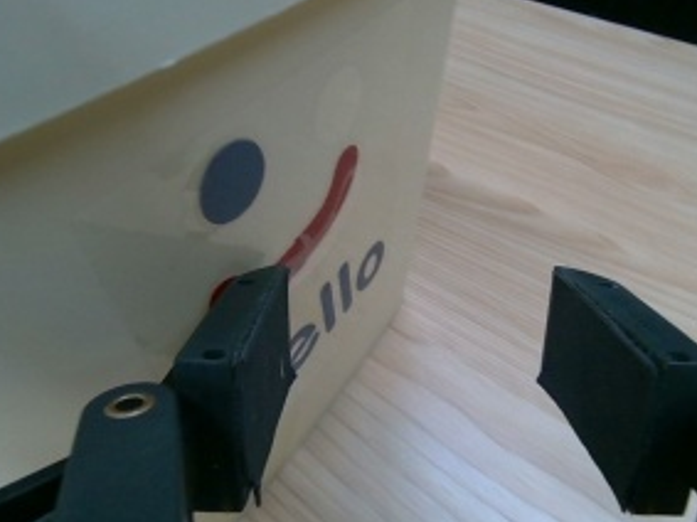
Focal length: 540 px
[INFO] the spot at x=309, y=464 vs the spot at x=690, y=446 nearer camera: spot at x=690, y=446
[INFO] distance between the spot at x=447, y=510 and the spot at x=639, y=65 (centimeters): 32
[INFO] the spot at x=550, y=434 ↔ the spot at x=690, y=446 distance (centimeters): 10
[INFO] the spot at x=84, y=498 depth (from camera) (centimeters): 5
[INFO] estimated depth of the spot at x=550, y=434 (centimeters): 17
